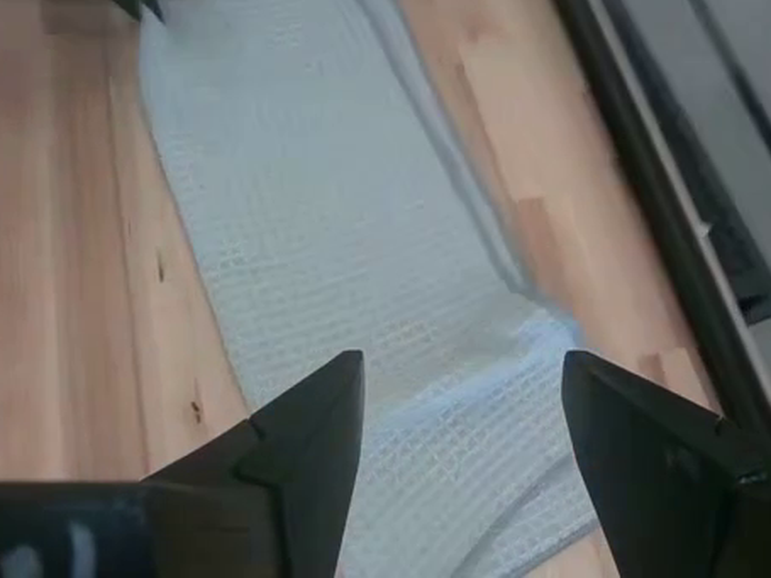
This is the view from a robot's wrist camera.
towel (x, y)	(327,190)
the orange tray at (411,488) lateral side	Not in frame
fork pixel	No fork in this image
